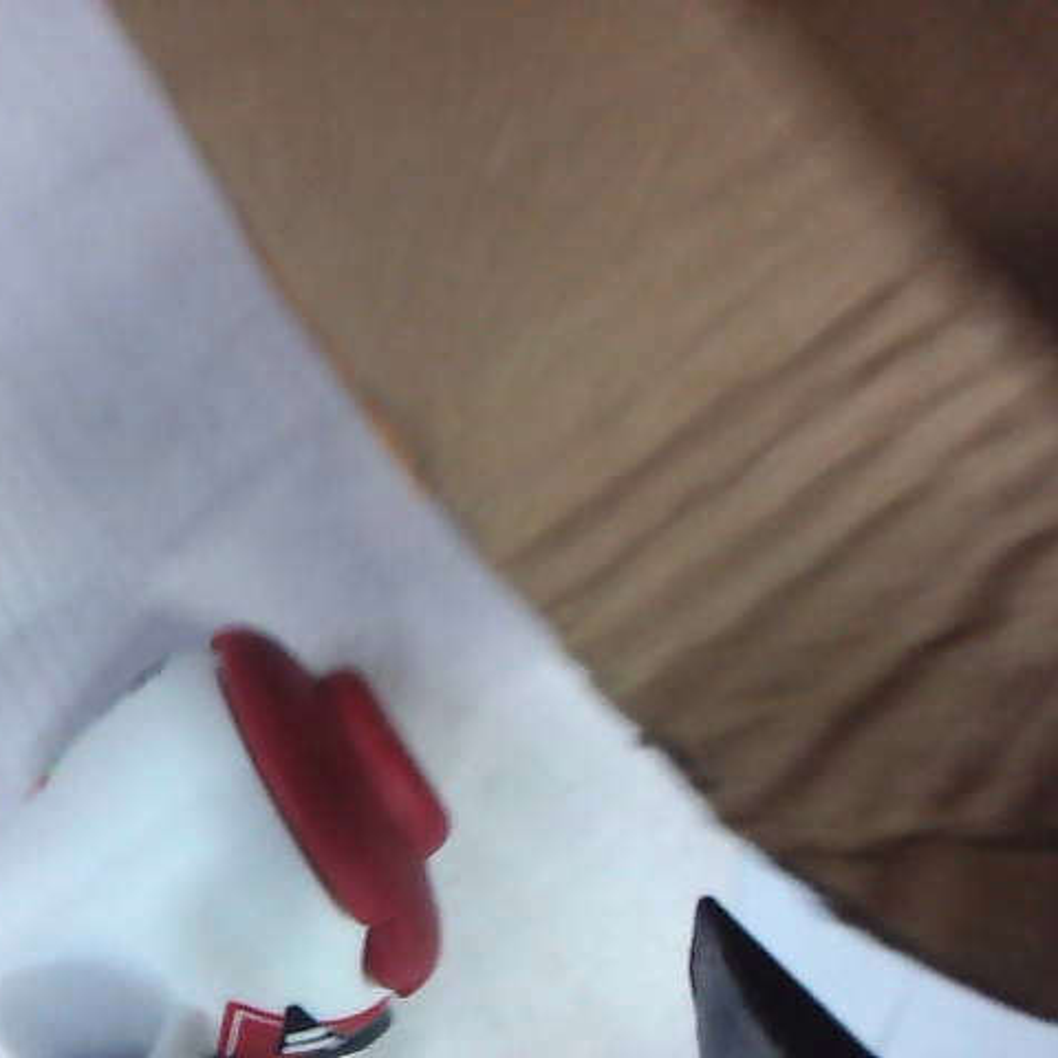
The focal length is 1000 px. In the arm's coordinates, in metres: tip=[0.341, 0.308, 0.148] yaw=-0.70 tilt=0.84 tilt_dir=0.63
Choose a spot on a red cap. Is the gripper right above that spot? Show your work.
Red cap: pixel (362, 814)
Going straight down, the gripper lands at: (249, 871)
Offset right in the picture ≈ 0.018 m
Offset up in the picture ≈ 0.008 m
Picture right, in the arm's axes = (cos(yaw), sin(yaw)) = (cos(-0.70), sin(-0.70)) = (0.765, -0.644)
Picture up, in the arm's axes = (-sin(yaw), cos(yaw)) = (0.644, 0.765)
Move = offset right × picture right + offset up × picture up = 0.018 × (0.765, -0.644) + 0.008 × (0.644, 0.765) = (0.019, -0.005) m
Goal = tip + move = (0.341, 0.308) + (0.019, -0.005) = (0.360, 0.303) m
Distance to move = √(0.019² + (-0.005)²) = 0.01965 m
Lined up (within 0.02 m)? 0.01965 < 0.02, so yes
